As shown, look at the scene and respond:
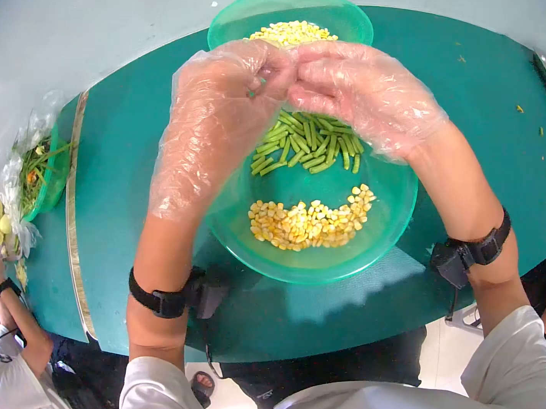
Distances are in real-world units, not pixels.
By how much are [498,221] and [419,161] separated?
0.408 ft

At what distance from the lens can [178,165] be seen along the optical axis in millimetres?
150

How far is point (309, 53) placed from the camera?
170mm

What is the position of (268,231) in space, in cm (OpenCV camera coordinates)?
(-0.5, 3.2, 28.4)

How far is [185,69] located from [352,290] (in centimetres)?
30.2

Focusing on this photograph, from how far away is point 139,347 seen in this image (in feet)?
0.709

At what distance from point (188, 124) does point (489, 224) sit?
0.288 m

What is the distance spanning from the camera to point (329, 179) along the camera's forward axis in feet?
0.990

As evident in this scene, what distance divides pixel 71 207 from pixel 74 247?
3.19 inches

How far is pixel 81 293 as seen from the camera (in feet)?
1.124

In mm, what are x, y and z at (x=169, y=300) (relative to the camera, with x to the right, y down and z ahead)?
(-102, 92, 201)

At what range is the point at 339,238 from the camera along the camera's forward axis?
0.895ft

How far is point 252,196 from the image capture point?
0.989ft

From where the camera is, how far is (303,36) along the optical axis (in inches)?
12.91

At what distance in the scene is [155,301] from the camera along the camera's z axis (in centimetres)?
19.6

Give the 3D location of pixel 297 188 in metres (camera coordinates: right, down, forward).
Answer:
(0.031, -0.021, 0.307)
